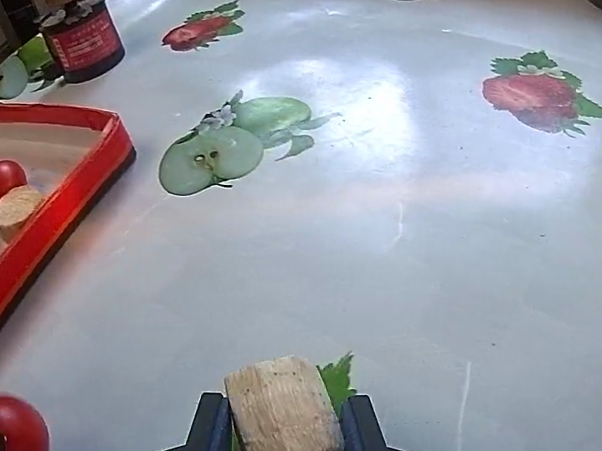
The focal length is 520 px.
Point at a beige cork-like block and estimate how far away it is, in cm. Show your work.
Position in the image: (289, 431)
Edge pixels: (239, 434), (331, 404)
Span in the image = sqrt((331 - 239)^2 + (434 - 404)^2) = 97 px
Actual span: about 2.2 cm
Distance from the camera = focal length * actual span / span in the image = 520 * 2.2 / 97 = 11.8 cm
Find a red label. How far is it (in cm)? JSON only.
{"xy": [79, 46], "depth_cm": 35.4}
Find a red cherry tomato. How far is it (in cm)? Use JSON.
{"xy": [9, 416], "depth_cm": 14.3}
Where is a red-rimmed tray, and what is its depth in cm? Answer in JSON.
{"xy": [38, 132], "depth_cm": 31.1}
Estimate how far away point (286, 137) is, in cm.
26.8
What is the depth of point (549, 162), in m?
0.222
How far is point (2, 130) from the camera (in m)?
0.330
